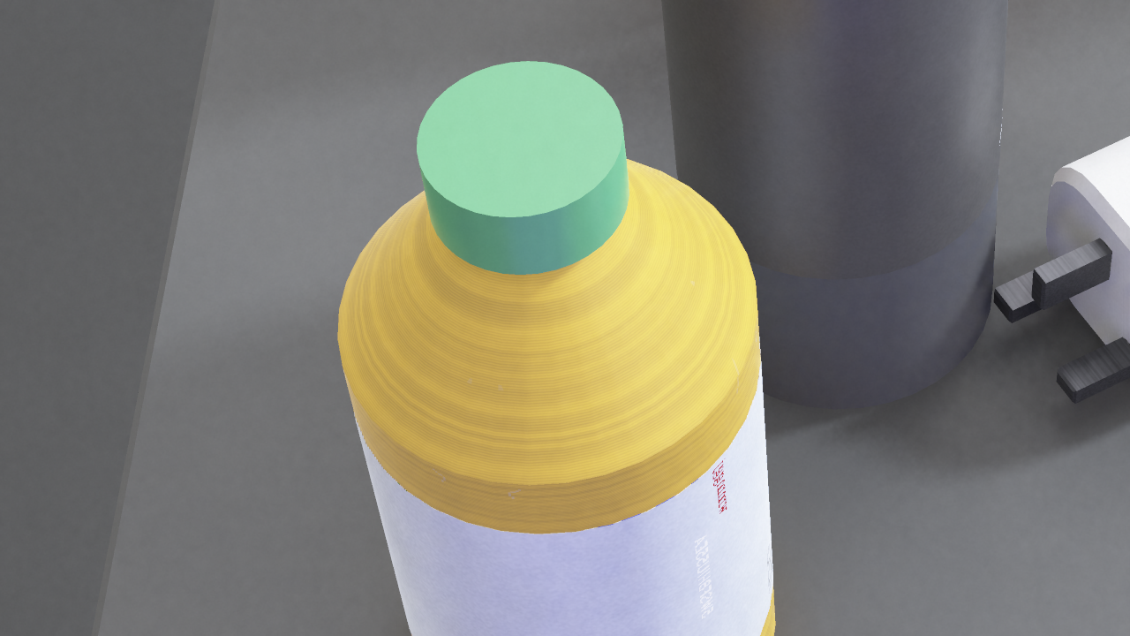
Comparing pixel (493, 134) and pixel (636, 151), the more distant object is pixel (636, 151).
Comparing pixel (443, 185) and pixel (999, 388), the more distant object is pixel (999, 388).
Comparing pixel (453, 283) and pixel (1007, 178), the more distant object is pixel (1007, 178).
Taking depth into account, the bottle at (560, 379) and pixel (636, 151) are 17.2 centimeters apart.
The range from the camera to the bottle at (560, 379) is 40.4 centimeters.
The depth of pixel (574, 275) is 40.1 centimeters.
Taking depth into account, pixel (443, 185) and pixel (453, 283) are 1.9 centimeters apart.
distance from pixel (574, 275) to pixel (493, 134) is roughly 2.4 centimeters
